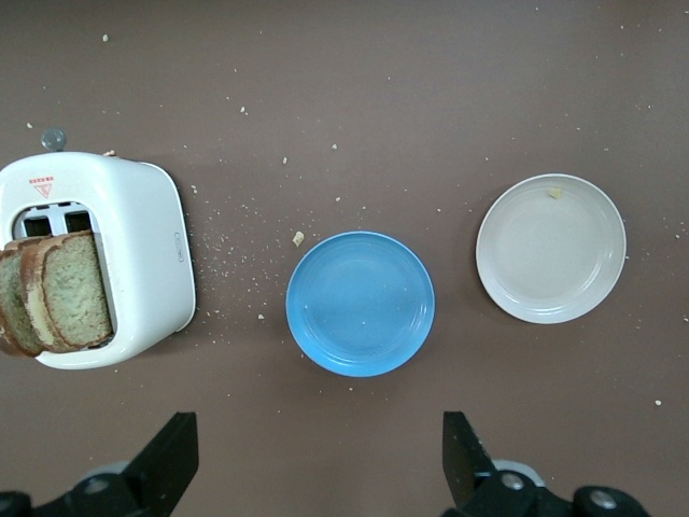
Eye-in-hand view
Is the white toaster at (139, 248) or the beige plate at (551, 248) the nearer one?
The white toaster is closer.
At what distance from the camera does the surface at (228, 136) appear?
Close to 55.3 cm.
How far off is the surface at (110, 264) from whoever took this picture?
Approximately 41.3 cm.
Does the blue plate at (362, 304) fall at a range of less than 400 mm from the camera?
no
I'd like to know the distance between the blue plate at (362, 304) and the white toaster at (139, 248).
Estimated: 28.4 cm.
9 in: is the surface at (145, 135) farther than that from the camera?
yes
